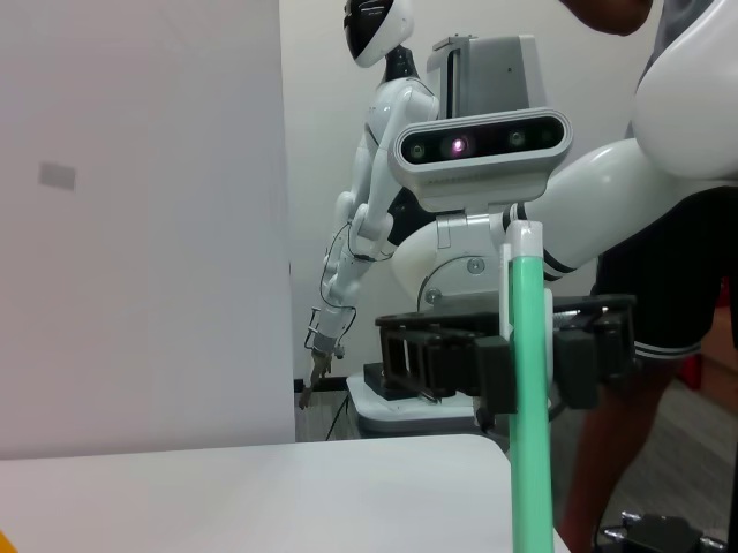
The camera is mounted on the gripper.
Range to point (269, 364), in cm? Estimated at 68.6 cm.
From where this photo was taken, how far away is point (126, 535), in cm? Somewhere near 52.8 cm.
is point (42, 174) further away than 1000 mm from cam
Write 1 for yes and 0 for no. 0
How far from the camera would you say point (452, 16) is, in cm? That's 246.0 cm.
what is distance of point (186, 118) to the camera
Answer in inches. 24.6 in.
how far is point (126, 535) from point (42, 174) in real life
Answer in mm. I'd say 312 mm.
